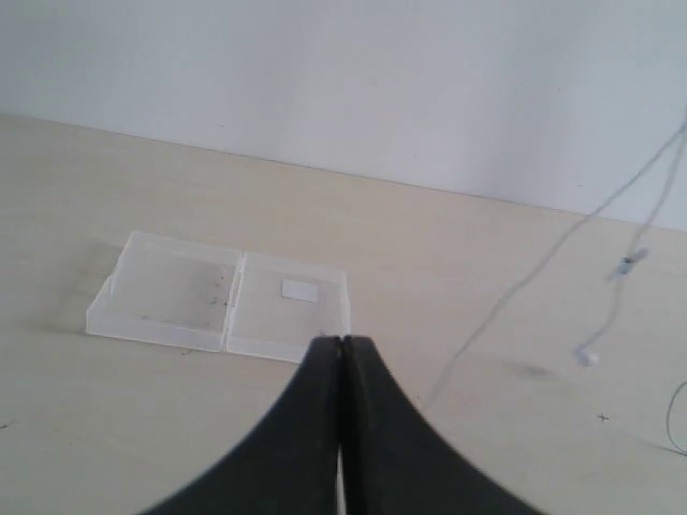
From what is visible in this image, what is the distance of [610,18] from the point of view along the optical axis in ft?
2.088

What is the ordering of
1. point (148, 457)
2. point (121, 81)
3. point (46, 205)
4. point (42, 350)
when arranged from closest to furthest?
point (148, 457) → point (42, 350) → point (46, 205) → point (121, 81)

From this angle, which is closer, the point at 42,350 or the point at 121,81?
the point at 42,350

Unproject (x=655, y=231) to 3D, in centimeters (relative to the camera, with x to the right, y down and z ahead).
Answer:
(46.5, -0.4, 79.0)

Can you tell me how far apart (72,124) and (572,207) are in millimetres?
685

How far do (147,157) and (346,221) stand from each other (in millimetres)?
245

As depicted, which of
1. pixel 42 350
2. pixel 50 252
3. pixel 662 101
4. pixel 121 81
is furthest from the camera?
pixel 662 101

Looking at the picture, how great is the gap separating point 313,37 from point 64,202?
12.72 inches

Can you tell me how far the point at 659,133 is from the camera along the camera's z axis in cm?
72.6

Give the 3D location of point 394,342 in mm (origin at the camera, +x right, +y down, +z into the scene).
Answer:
(44, 91, 439)

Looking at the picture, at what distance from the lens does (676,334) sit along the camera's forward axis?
21.77 inches

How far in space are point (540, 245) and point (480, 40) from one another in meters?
0.260

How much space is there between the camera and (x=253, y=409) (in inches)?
13.81

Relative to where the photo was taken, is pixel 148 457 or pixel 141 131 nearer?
pixel 148 457

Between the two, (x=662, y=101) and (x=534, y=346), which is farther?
(x=662, y=101)

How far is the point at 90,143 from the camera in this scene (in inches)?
24.35

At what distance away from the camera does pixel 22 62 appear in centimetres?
60.4

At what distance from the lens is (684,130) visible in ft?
2.386

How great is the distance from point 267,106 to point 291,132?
0.145 ft

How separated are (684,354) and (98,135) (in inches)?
26.77

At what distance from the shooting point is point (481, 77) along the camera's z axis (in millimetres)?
661

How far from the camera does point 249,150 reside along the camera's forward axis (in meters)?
0.685

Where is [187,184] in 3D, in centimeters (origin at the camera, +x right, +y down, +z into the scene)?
(-17.1, -5.5, 58.8)
